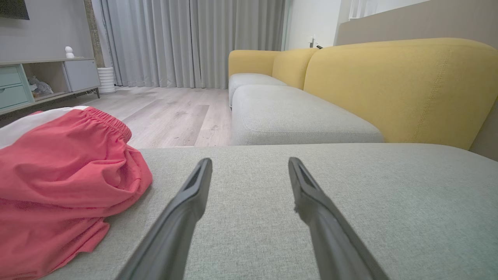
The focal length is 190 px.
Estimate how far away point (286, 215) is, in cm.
23.6
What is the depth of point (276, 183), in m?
0.296
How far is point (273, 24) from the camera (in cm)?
324.1
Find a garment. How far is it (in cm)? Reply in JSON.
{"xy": [58, 174], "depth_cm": 17.6}
